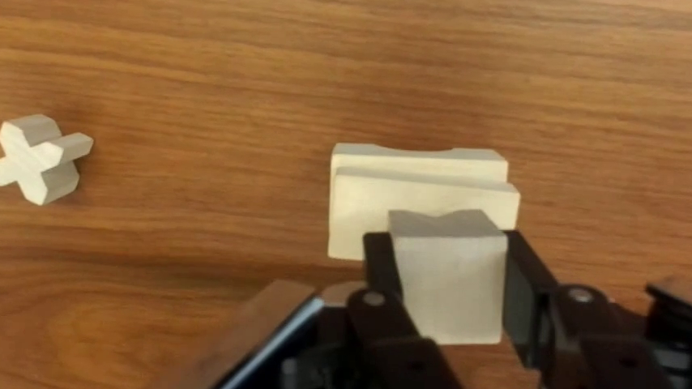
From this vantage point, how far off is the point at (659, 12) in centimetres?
22.3 cm.

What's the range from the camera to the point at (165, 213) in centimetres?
25.6 cm.

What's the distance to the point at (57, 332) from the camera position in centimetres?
27.5 cm.

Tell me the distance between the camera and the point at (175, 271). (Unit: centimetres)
26.3 cm.

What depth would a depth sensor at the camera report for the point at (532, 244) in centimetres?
24.9 cm.

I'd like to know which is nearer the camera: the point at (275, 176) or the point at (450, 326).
The point at (450, 326).

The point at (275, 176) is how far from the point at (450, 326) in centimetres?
11.1 cm.

